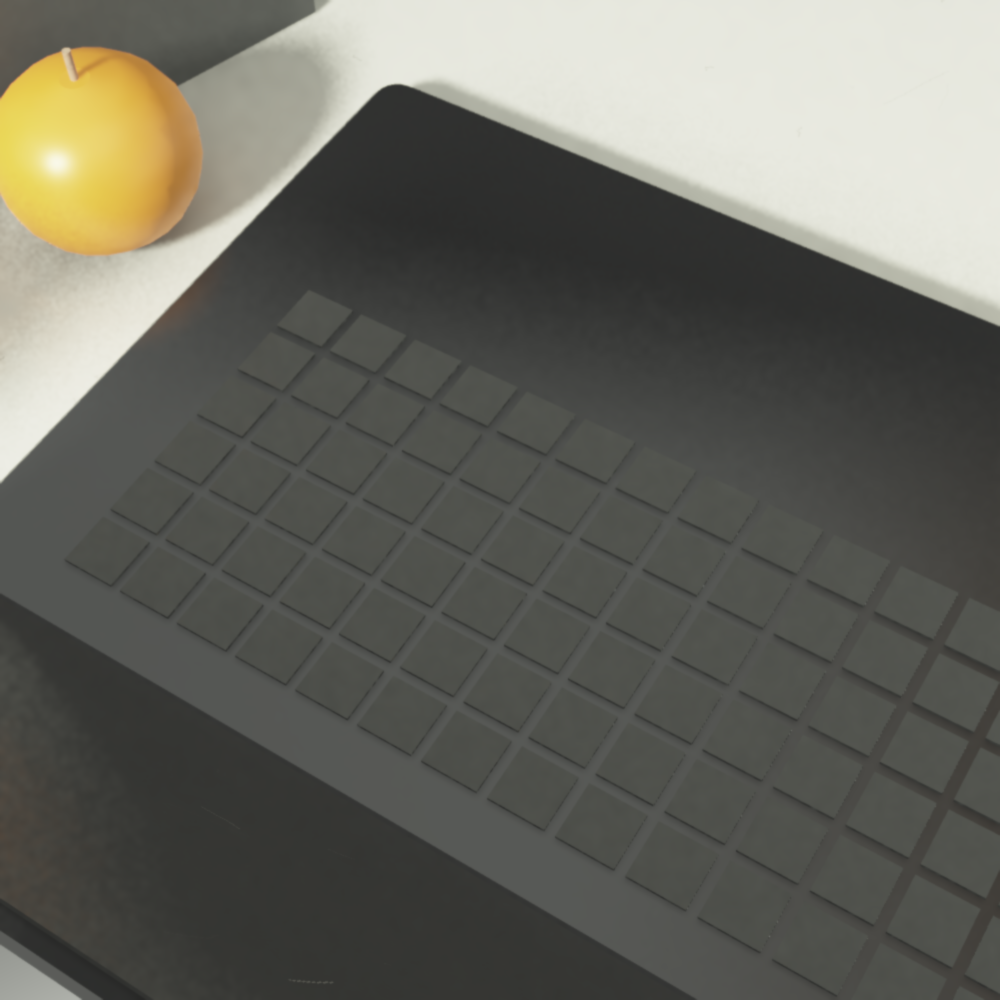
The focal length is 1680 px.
Prompt: I'm checking: the laptop near 508,609 further than 0.19 metres from the camera? (yes/no)
Response: Yes.

Prompt: From the camera, how far is the spot at 846,950?
Response: 0.378 metres.

Prompt: I want to know how far the spot at 769,154 is from the camera.
Response: 0.543 metres.

